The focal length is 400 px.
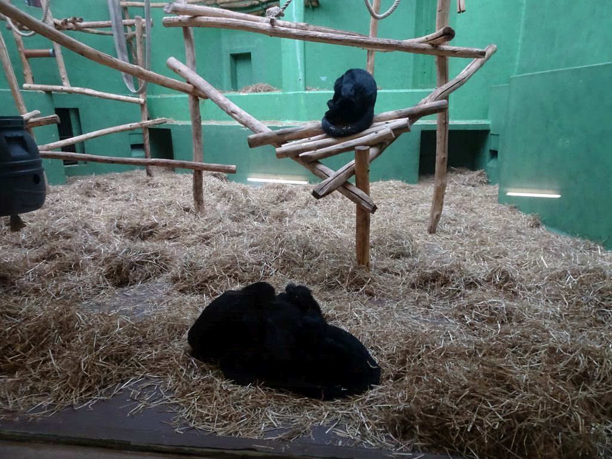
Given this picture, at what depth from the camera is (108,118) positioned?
7.96 metres

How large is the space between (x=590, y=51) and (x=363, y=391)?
4.12 metres

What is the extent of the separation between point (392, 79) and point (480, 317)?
8.01 m

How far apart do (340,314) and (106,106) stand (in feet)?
24.1

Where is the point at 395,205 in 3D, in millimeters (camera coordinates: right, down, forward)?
(1214, -319, 5461)

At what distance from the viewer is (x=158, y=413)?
1799 mm

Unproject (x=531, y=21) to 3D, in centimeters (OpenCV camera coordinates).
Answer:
(278, -257, 499)

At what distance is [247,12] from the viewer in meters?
10.3

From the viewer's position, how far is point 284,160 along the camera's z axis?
7016 mm

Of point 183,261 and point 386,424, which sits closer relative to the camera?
point 386,424

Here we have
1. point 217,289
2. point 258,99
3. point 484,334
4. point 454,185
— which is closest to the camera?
point 484,334

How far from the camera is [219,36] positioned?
10562 millimetres

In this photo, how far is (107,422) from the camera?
1738 millimetres

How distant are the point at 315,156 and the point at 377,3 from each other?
3504 millimetres

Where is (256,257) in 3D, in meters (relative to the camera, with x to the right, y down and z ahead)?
(-0.41, 0.24, 3.35)

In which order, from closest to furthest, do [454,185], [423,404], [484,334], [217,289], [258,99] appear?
[423,404] < [484,334] < [217,289] < [454,185] < [258,99]

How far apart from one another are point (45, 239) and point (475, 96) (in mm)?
6821

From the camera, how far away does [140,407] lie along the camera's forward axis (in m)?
1.84

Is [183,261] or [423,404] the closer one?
[423,404]

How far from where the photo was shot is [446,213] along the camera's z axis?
5008 millimetres

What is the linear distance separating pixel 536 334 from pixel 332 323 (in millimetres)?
1158

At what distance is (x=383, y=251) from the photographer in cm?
369

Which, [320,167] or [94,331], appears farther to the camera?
[320,167]
